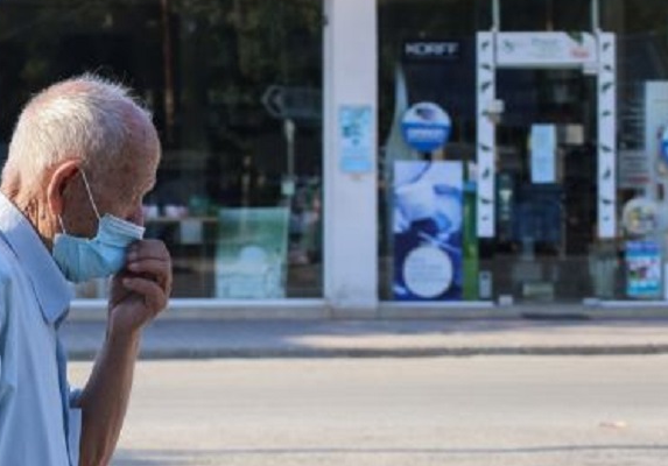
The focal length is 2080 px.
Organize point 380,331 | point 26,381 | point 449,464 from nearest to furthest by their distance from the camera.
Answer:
point 26,381, point 449,464, point 380,331

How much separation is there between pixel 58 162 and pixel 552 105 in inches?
840

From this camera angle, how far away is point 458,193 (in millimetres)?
24392

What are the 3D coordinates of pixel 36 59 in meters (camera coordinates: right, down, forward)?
(-3.35, -1.95, 23.39)

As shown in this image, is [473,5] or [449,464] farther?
[473,5]

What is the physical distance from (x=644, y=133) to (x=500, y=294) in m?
2.63

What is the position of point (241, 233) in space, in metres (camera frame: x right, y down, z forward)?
(-1.07, 0.01, 24.06)

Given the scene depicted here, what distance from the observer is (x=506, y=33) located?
24331 millimetres

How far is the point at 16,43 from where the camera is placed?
23322 millimetres

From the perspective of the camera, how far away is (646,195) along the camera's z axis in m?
25.1

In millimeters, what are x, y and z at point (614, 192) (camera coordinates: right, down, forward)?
(3355, -480, 24932)

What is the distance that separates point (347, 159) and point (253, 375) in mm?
5851

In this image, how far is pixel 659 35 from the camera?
25.0m

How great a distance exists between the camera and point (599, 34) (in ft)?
80.8

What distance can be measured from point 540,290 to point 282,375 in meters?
6.91

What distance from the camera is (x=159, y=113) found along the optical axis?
23.7 metres

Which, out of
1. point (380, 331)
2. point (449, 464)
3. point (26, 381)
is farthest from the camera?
point (380, 331)

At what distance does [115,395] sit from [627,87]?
21.5 metres

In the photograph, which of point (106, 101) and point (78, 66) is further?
point (78, 66)

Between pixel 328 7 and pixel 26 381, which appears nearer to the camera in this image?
pixel 26 381

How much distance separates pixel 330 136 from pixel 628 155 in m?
3.72

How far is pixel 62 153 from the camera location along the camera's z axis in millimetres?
3542

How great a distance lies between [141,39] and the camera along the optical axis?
23660 millimetres
